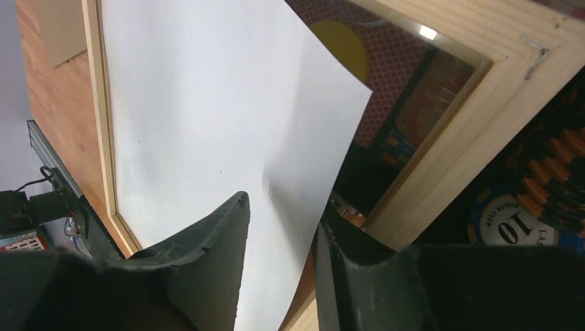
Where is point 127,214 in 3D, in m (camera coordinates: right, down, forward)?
(-0.234, 0.074, 0.425)

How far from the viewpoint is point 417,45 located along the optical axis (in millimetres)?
128

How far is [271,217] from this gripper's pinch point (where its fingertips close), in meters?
0.045

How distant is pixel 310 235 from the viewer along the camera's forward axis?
0.164 metres

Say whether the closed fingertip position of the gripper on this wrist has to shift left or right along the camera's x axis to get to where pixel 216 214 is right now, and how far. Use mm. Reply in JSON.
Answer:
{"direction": "left", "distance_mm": 21}

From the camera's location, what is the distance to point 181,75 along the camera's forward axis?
0.736ft

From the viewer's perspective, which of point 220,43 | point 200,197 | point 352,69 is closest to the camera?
point 352,69

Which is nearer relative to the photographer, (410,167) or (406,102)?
(410,167)

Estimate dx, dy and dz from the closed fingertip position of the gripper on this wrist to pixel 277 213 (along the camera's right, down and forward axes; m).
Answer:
(-0.001, 0.013, 0.036)

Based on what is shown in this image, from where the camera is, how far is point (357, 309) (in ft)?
0.187

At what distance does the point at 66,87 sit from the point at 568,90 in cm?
65.9

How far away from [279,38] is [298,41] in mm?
12

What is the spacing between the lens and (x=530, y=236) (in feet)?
0.365

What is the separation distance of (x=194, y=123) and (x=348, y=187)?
139mm

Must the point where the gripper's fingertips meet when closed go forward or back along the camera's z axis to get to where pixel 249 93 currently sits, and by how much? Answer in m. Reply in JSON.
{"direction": "forward", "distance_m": 0.032}

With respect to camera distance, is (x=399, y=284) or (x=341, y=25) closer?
(x=399, y=284)

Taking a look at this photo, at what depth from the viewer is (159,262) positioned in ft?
0.207

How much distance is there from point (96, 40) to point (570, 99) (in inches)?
13.90

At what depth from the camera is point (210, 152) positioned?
0.226 metres

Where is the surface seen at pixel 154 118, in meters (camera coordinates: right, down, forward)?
(-0.125, -0.042, 0.273)

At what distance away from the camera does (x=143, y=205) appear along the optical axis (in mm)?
363

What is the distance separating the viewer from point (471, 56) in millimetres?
82

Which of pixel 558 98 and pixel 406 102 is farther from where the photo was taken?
pixel 406 102

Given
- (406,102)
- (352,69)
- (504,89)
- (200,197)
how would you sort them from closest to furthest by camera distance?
(504,89), (406,102), (352,69), (200,197)

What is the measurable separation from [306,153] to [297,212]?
1.43 inches

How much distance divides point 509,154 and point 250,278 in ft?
0.616

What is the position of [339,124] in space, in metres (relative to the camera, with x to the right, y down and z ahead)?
(0.024, -0.019, 0.144)
